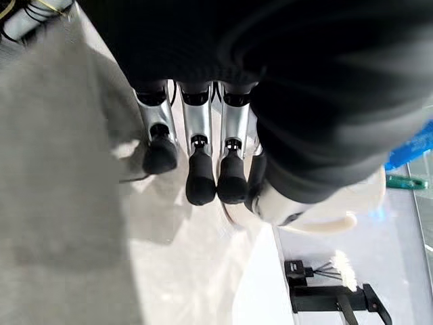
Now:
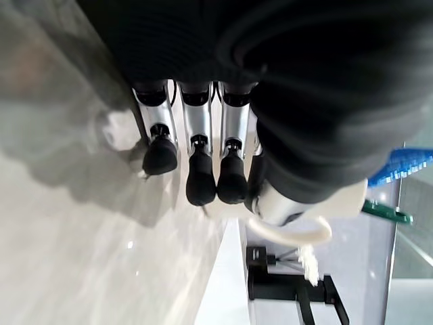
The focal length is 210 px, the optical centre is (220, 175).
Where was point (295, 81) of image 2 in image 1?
on the gripper
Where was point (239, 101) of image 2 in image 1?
on the gripper
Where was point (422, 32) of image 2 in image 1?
on the gripper
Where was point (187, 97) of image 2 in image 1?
on the gripper
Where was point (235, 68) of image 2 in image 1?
on the gripper
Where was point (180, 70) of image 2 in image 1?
on the gripper
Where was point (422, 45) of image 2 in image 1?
on the gripper
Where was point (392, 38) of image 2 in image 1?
on the gripper
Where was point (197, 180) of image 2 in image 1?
on the gripper
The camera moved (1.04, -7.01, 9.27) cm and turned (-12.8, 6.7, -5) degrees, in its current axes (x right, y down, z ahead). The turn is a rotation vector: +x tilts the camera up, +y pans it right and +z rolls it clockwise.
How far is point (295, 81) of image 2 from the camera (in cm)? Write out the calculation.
In image 1: it moves with the camera, so can't triangulate
Estimated depth ≈ 5.4 cm
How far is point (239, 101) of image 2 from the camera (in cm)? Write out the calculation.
In image 1: it moves with the camera, so can't triangulate
Estimated depth ≈ 11.3 cm
